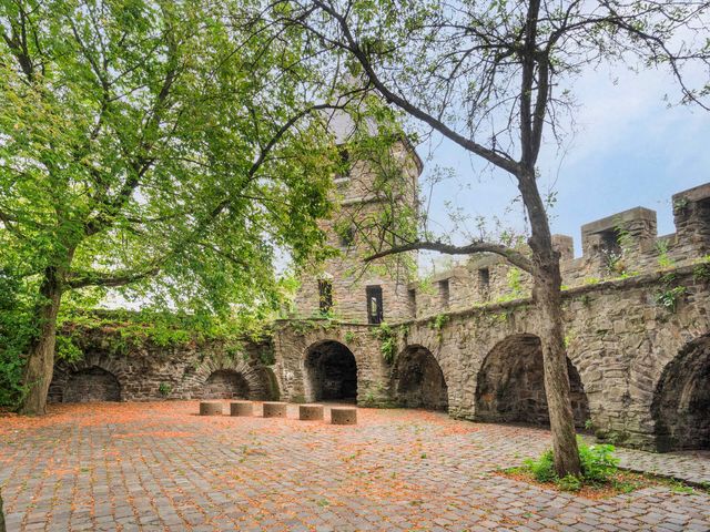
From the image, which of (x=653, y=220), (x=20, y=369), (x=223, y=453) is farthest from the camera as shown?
(x=20, y=369)

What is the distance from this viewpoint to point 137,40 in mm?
9422

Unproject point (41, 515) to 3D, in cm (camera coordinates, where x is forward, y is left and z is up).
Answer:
(421, 300, -239)

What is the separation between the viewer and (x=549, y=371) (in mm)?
5707

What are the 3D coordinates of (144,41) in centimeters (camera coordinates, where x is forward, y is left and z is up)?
(876, 418, 447)

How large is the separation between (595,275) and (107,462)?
384 inches

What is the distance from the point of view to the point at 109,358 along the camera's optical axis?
15.4 m

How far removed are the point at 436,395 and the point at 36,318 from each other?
1187cm

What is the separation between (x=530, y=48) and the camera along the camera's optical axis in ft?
19.6

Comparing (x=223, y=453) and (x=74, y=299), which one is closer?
(x=223, y=453)

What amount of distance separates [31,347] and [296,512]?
1040 cm

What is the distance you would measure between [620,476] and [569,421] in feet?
4.26

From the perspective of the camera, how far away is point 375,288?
22094mm

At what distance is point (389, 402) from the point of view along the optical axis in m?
15.6

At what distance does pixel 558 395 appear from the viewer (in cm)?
563

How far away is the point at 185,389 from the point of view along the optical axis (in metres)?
16.8

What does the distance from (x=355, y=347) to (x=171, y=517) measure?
40.2ft

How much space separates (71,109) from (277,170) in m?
3.83

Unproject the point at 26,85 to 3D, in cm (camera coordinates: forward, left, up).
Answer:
(736, 550, 301)

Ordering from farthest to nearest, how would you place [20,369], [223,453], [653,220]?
[20,369], [653,220], [223,453]

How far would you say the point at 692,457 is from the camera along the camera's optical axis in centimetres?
707

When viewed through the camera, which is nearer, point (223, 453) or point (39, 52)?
point (223, 453)

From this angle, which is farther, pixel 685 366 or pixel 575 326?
pixel 575 326
